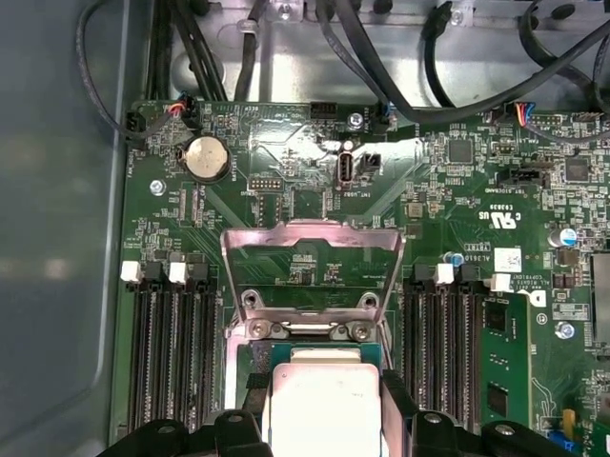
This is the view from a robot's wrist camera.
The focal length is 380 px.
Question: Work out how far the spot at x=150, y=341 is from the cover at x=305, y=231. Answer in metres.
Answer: Estimated: 0.087 m.

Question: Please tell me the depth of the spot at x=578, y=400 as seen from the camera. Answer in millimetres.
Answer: 174 mm.

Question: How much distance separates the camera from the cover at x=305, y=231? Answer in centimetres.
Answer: 17.9 cm, roughly.

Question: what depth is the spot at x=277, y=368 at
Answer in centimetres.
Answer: The spot at x=277, y=368 sits about 15.0 cm away.

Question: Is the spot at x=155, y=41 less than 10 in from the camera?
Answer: Yep

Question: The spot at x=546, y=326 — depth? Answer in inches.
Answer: It's 7.0 in away.

